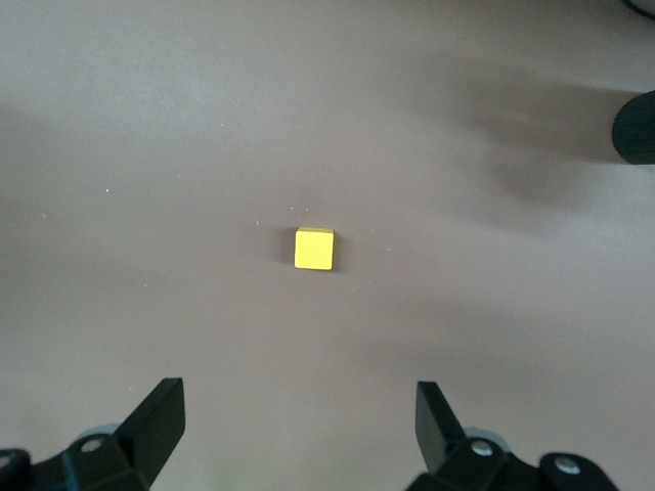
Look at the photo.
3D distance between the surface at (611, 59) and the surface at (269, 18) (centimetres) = 46
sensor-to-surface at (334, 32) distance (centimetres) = 52
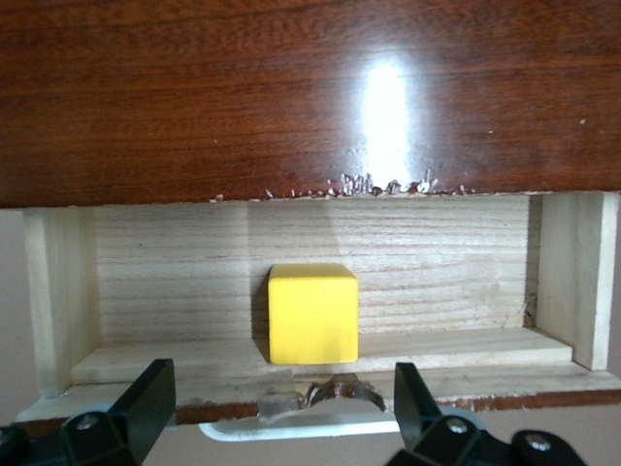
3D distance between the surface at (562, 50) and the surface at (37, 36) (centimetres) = 23
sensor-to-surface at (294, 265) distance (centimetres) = 25
